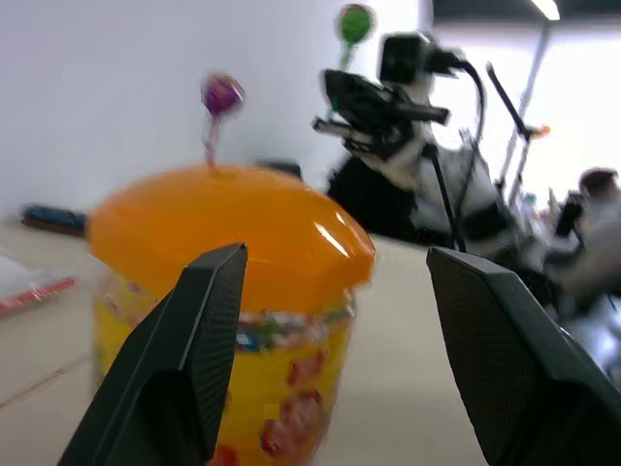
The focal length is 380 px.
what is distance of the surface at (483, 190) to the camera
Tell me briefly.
The distance from the camera to the surface at (483, 190) is 394 mm.

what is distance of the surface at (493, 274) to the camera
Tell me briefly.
The distance from the camera to the surface at (493, 274) is 75 mm.

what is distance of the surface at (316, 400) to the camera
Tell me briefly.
The distance from the camera to the surface at (316, 400) is 179 mm.

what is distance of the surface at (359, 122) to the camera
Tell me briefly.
The distance from the camera to the surface at (359, 122) is 335 mm.

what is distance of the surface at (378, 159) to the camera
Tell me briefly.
The distance from the camera to the surface at (378, 159) is 357 mm.

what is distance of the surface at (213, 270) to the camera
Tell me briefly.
The distance from the camera to the surface at (213, 270) is 76 mm.

